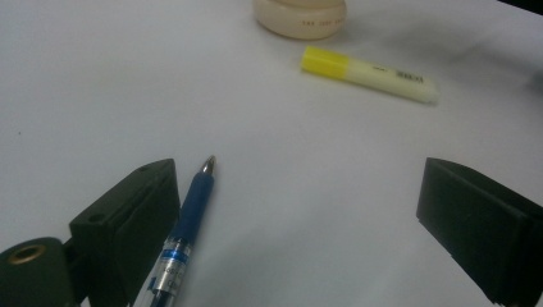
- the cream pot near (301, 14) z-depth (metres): 0.27
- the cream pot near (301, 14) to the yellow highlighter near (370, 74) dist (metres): 0.09
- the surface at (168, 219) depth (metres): 0.09
